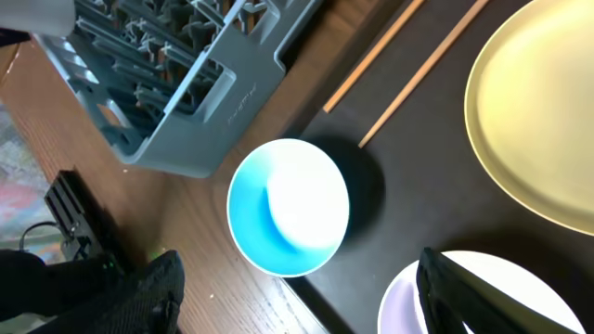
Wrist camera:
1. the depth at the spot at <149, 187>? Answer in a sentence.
The camera is 16.1in from the spot at <149, 187>.
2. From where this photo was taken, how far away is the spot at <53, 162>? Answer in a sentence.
The camera is 20.6in from the spot at <53, 162>.
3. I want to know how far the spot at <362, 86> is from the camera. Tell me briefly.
About 11.5in from the camera.
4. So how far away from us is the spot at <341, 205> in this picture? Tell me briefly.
Estimated at 10.9in.
